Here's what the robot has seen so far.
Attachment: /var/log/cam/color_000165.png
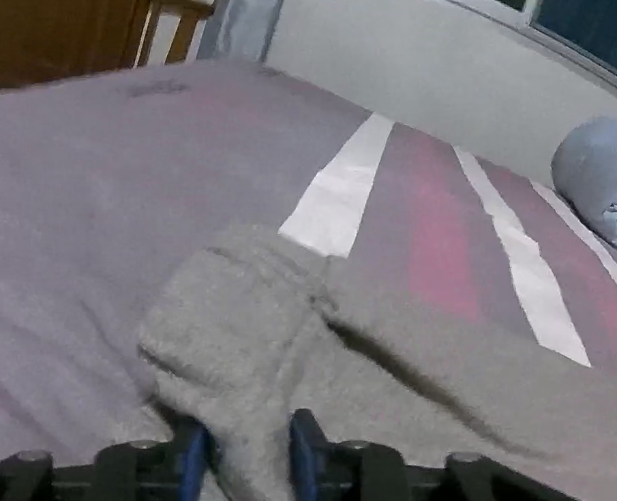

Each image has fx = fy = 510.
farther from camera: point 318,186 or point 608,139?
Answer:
point 608,139
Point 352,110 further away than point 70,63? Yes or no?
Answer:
no
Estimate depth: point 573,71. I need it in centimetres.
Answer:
151 cm
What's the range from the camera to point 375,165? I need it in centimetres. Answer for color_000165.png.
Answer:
63 cm
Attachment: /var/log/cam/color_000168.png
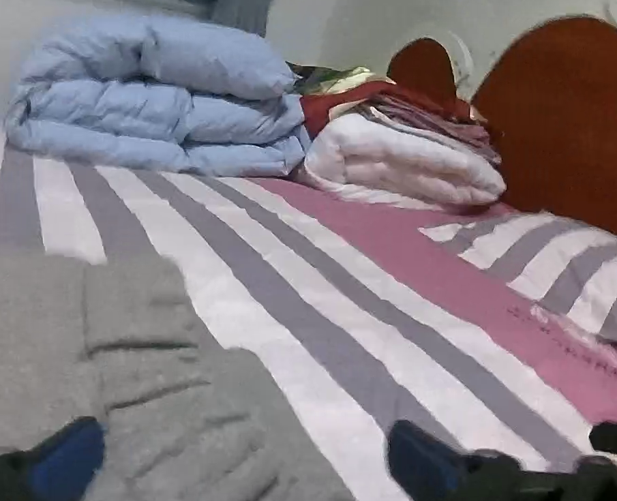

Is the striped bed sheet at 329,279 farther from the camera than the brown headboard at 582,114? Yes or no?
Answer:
no
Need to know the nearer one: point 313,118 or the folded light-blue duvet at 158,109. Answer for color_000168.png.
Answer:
the folded light-blue duvet at 158,109
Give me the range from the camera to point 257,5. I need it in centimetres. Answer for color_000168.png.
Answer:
164 cm
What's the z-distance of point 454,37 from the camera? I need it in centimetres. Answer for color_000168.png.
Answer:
134 cm
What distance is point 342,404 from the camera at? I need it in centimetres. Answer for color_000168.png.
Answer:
28 cm
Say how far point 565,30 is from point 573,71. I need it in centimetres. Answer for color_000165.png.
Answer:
15 cm
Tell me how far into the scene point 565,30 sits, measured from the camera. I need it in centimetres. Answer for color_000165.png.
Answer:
148 cm
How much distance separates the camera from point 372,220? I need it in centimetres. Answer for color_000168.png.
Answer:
80 cm
